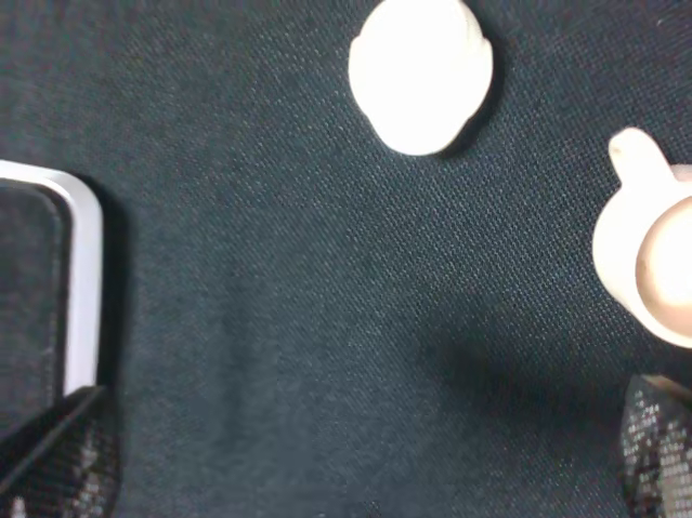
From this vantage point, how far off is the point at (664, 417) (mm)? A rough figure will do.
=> 114 millimeters
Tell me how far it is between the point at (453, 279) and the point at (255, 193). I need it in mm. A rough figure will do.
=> 82 millimeters
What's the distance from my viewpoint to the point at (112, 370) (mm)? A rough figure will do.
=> 271 millimeters
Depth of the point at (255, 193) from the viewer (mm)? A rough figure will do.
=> 248 millimeters
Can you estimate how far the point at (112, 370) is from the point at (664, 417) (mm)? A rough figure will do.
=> 218 millimeters
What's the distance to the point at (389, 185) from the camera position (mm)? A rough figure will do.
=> 245 millimeters
